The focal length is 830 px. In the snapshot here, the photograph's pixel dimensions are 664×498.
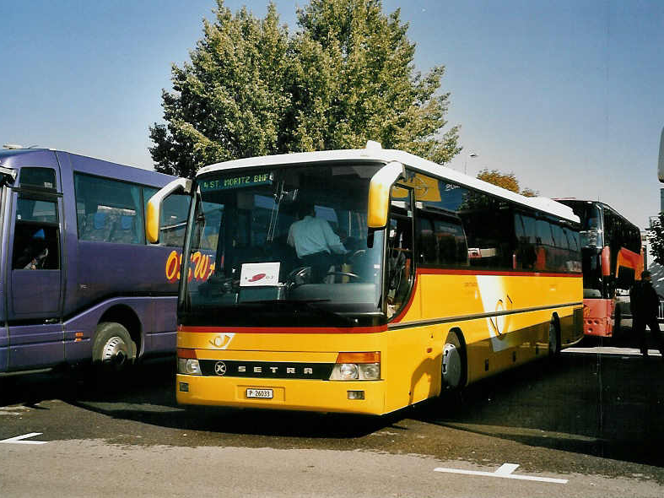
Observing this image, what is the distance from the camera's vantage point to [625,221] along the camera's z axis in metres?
24.1

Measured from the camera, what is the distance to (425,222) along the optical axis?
945 cm

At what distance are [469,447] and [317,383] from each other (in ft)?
5.16

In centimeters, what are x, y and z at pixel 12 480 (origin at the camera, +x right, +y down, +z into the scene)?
(-258, 187, 669)

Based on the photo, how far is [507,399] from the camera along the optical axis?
439 inches

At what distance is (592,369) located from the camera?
14823mm

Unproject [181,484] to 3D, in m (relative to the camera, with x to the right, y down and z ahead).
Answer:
(-1.18, 1.84, 6.53)

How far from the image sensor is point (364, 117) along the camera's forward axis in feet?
77.9

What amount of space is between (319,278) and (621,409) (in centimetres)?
444

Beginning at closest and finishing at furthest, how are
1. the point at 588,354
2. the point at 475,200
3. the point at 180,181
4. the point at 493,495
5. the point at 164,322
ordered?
the point at 493,495, the point at 180,181, the point at 475,200, the point at 164,322, the point at 588,354

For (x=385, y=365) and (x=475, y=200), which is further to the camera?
(x=475, y=200)

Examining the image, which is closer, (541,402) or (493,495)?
(493,495)

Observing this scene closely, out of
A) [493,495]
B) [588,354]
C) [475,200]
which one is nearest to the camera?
[493,495]

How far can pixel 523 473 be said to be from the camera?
6884 millimetres

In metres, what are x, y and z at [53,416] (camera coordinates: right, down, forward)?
(-3.40, 2.05, 10.14)

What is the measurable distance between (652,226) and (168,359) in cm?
1696

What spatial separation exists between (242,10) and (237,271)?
772 inches

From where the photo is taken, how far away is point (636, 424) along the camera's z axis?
30.0 feet

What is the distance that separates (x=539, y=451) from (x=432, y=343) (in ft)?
6.41

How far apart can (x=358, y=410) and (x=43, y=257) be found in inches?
207

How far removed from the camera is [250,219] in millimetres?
8796

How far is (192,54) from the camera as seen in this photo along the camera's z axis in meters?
27.0

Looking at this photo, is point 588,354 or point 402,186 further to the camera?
point 588,354
